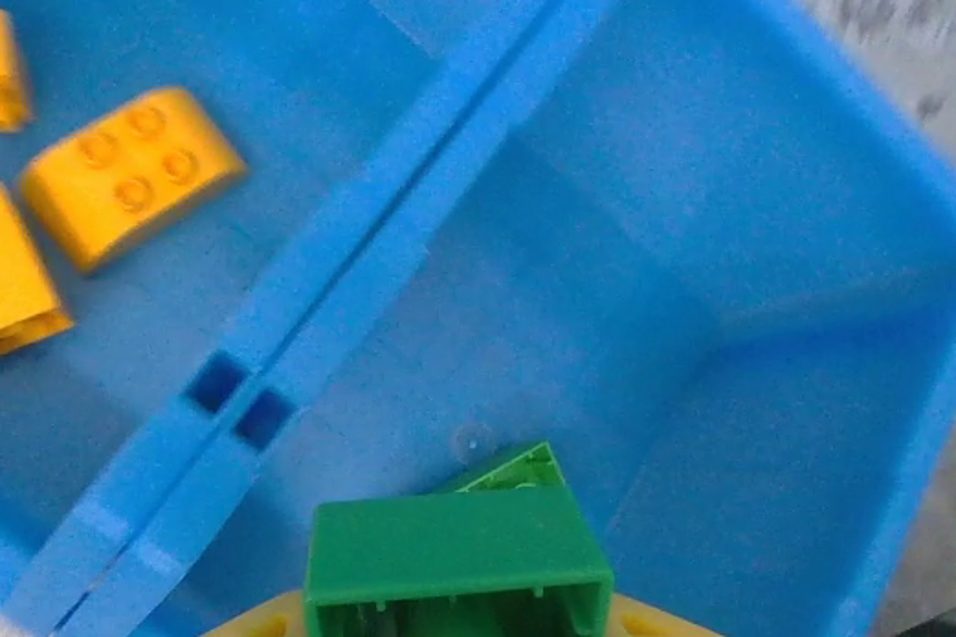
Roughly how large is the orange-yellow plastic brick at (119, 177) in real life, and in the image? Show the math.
True size ≈ 5.9 cm
Edge pixels: (46, 225), (209, 120)
Apparent size = √((209 - 46)² + (225 - 120)²) = 194 px
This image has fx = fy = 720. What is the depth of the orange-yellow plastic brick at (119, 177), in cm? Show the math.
Distance from the camera = focal length · true size / apparent size = 720 · 5.9 / 194 = 21.9 cm
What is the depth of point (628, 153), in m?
0.24
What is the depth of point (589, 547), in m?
0.07
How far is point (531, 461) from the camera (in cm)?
24.6
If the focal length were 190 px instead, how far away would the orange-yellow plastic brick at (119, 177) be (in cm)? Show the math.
Distance from the camera = focal length · true size / apparent size = 190 · 5.9 / 194 = 5.8 cm
